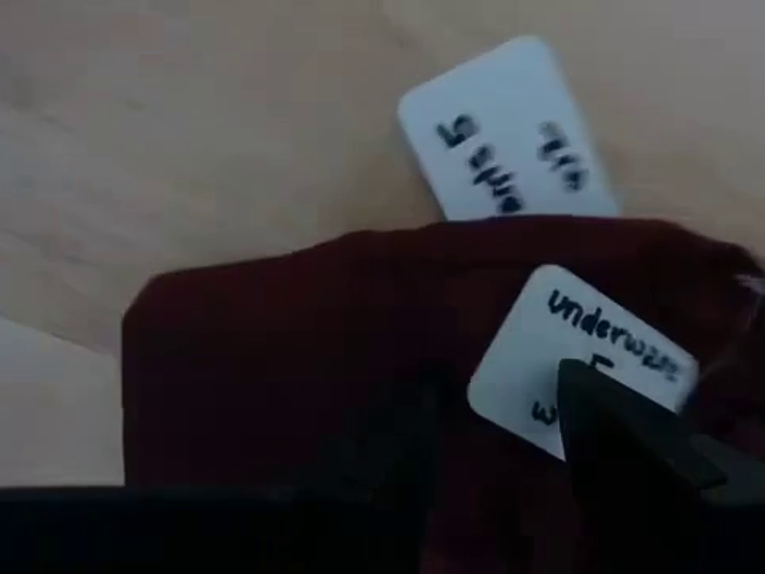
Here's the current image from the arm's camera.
Tell me how far into the scene the white tag near x=493, y=120 sits, measured from the camera. (in centimeters)

11.3 centimetres

How wide should I open the fingers to get around the white tag near x=493, y=120, in centimeters?

3.6 centimetres

